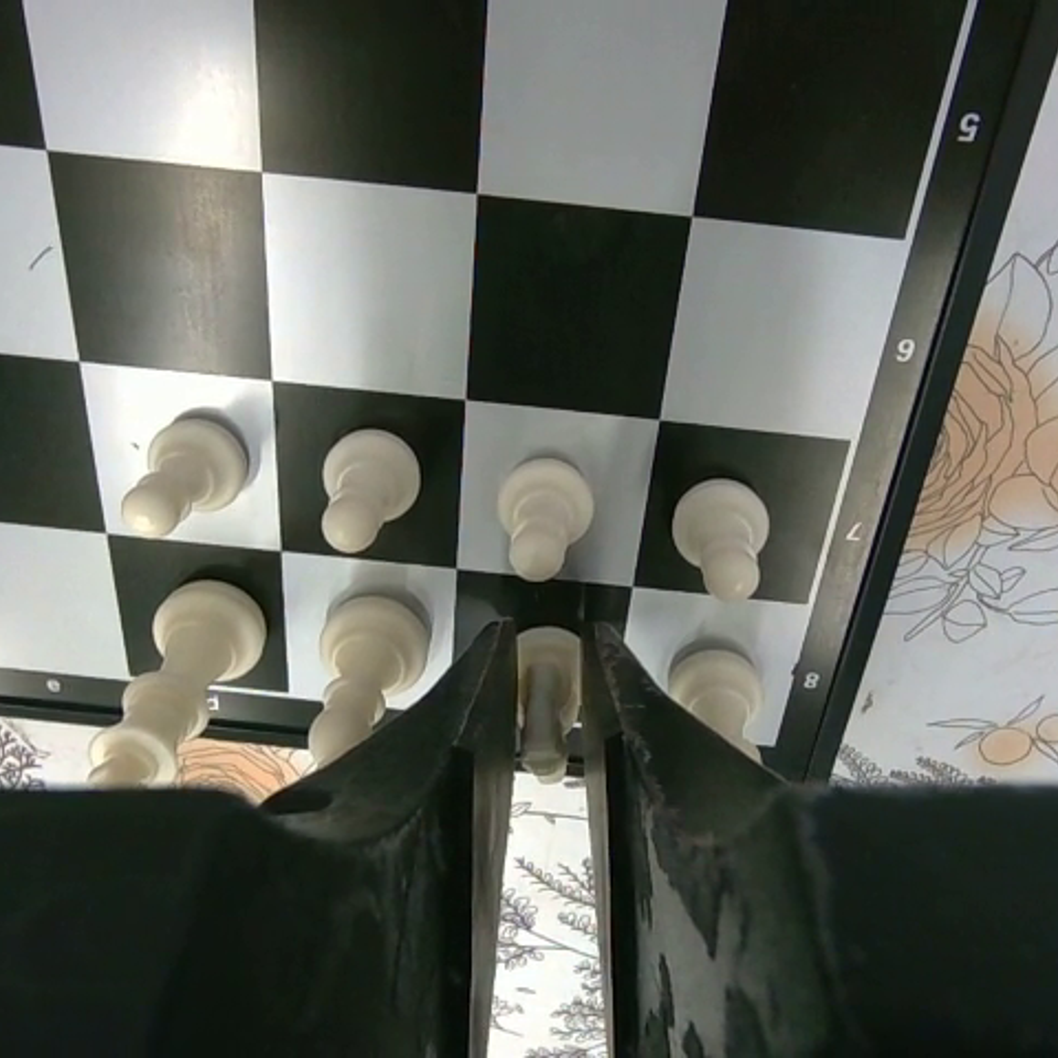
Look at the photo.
### Of left or right, which half of the picture contains the white pawn seen at (717, 519)?
right

### To stop the white pawn seen at (717, 519) from being pushed sideways into the cream-white pawn seen at (199, 463), which side of the white pawn seen at (717, 519) should a stopper go on, right or left, as the camera sees it?
left

